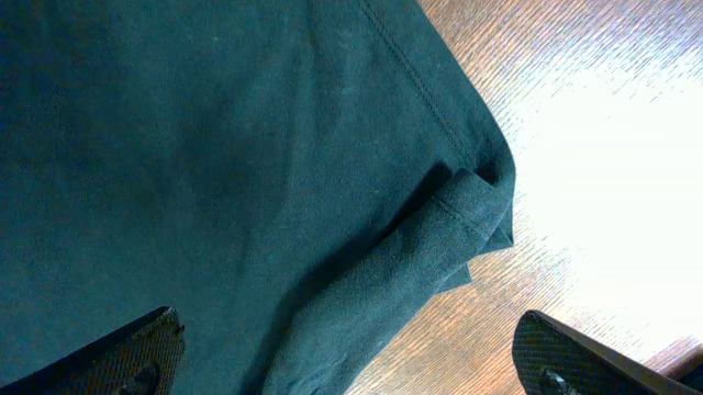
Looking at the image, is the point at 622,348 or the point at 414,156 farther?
the point at 622,348

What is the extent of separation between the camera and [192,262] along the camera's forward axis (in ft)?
0.760

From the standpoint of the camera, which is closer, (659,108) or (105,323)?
(659,108)

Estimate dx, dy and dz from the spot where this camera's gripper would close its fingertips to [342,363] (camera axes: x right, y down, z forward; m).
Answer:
(-0.004, 0.077, 0.141)

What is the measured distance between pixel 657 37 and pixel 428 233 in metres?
0.154

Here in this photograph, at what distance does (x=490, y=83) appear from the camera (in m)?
0.193

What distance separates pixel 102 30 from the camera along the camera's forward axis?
199 millimetres

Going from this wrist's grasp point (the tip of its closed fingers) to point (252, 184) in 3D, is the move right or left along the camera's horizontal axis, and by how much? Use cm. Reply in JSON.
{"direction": "left", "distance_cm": 5.8}

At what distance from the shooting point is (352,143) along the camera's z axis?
0.204m

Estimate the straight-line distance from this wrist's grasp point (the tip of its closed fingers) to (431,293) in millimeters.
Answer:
116

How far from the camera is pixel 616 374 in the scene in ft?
0.201

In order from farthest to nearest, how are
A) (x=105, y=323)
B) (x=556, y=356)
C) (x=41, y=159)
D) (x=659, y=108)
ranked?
1. (x=105, y=323)
2. (x=41, y=159)
3. (x=659, y=108)
4. (x=556, y=356)

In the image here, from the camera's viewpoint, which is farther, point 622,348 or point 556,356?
point 622,348

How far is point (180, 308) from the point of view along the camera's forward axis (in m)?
0.242

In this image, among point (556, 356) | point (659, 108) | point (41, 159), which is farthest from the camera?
point (41, 159)

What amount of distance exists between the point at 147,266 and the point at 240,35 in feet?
0.521

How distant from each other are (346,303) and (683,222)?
0.201 m

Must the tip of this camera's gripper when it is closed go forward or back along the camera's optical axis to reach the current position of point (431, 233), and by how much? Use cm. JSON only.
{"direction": "forward", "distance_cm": 9.4}

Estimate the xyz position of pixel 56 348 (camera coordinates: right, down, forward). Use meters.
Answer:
(-0.215, 0.112, 0.260)

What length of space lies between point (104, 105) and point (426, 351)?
0.837 feet

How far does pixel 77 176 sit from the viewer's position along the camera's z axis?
0.223 meters

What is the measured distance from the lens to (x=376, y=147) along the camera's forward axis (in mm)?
204

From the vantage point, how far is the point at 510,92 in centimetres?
19.3

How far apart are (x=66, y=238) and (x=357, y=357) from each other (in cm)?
20.8

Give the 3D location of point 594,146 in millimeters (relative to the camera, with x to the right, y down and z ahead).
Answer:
(138, -28, 197)

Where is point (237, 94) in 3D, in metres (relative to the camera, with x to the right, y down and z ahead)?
(-0.063, -0.058, 0.202)

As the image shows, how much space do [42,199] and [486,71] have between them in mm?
284
